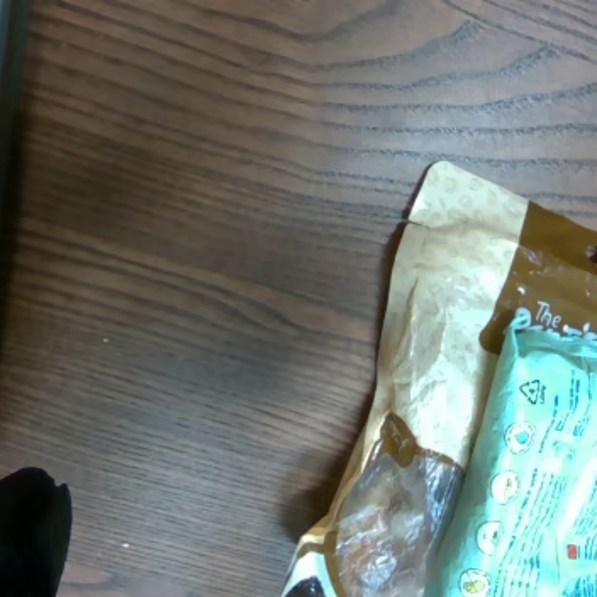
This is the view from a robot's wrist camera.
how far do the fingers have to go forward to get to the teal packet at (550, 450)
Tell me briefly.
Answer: That'd be 89mm.
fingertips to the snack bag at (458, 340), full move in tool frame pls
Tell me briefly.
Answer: The gripper should go 52mm right, 32mm down and 114mm forward.
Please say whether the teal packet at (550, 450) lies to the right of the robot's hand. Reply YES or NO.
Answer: YES
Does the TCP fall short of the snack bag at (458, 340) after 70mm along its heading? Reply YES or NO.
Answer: YES
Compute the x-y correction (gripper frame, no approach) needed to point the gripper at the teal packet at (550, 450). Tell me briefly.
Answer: It's 85mm right and 65mm down.
